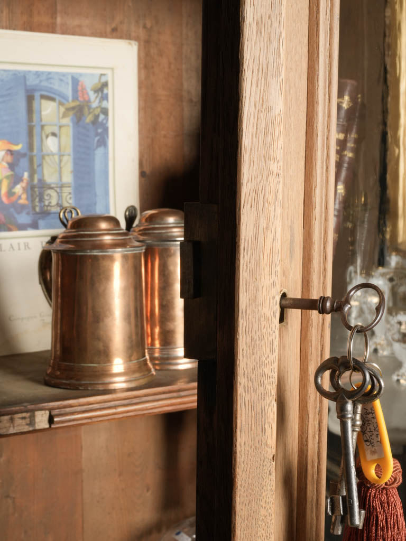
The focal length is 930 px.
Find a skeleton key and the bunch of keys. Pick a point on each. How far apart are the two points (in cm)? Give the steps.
Skeleton key: at (345, 423), depth: about 55.5 cm
Bunch of keys: at (352, 428), depth: about 55.8 cm
Offset across the image: about 0.6 cm
Depth offset = 55.8 - 55.5 = 0.3 cm
Distance = sqrt(offset across the image^2 + depth offset^2) = sqrt(0.6^2 + 0.3^2) = 0.7 cm
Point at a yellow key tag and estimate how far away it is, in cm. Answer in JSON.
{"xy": [374, 444], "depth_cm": 58.4}
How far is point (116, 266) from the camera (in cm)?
75.5
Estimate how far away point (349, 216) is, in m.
0.639
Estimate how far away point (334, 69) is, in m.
0.602
